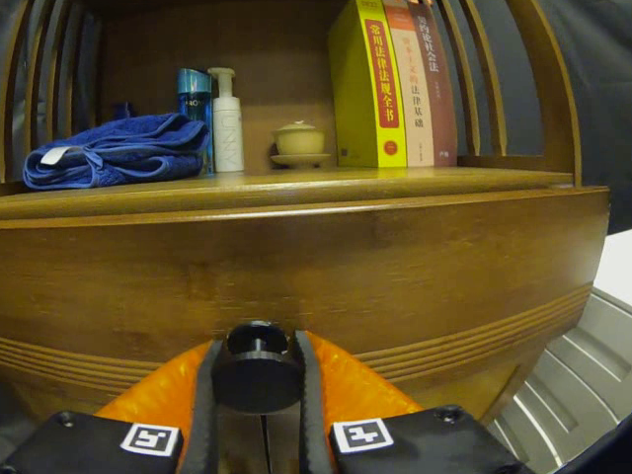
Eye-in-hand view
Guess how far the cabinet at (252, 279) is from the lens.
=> 0.155m
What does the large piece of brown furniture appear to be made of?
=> Wood
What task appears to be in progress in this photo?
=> Handling a black, round object
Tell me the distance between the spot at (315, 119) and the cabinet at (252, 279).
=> 0.440m
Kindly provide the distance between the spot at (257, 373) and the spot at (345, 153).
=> 0.431m
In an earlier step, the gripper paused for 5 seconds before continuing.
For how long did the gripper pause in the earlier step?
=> 5 seconds
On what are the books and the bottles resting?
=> They are resting on an open shelf.
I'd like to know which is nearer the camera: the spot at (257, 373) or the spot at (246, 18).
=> the spot at (257, 373)
